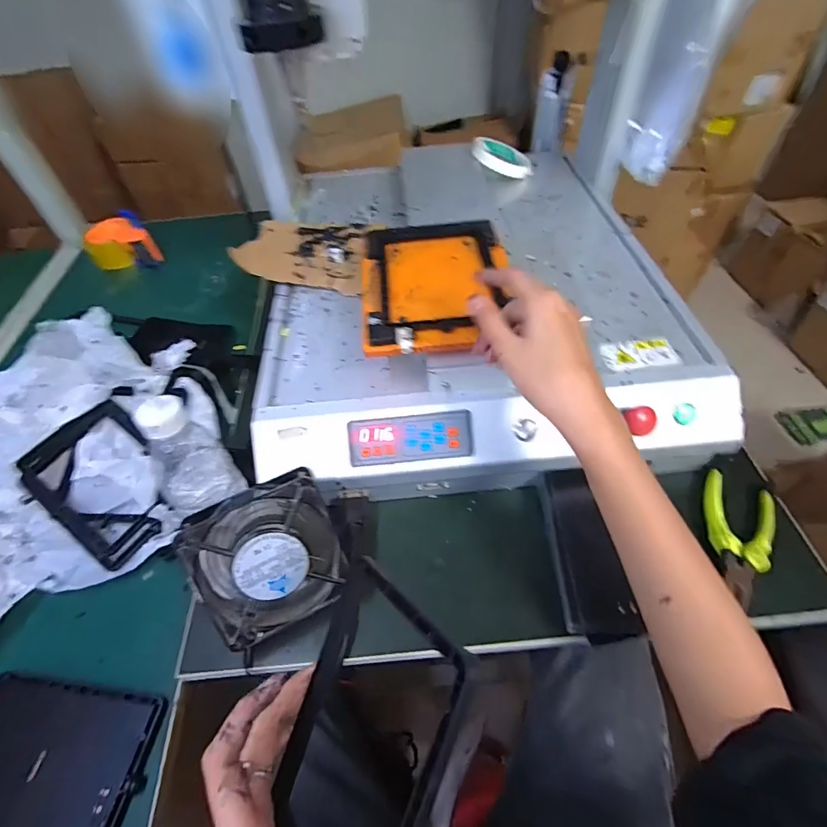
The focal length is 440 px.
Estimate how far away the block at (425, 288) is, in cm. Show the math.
Opposite edges: (361, 297), (504, 297)
True span ≈ 14.6 cm
Span in the image = 504 - 361 = 143 px
Depth = focal length × true span / span in the image = 440 × 14.6 / 143 = 44.9 cm
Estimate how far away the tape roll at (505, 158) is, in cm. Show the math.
Opposite edges: (472, 146), (531, 171)
True span ≈ 10.3 cm
Span in the image = √((531 - 472)² + (171 - 146)²) = 64 px
Depth = focal length × true span / span in the image = 440 × 10.3 / 64 = 70.8 cm
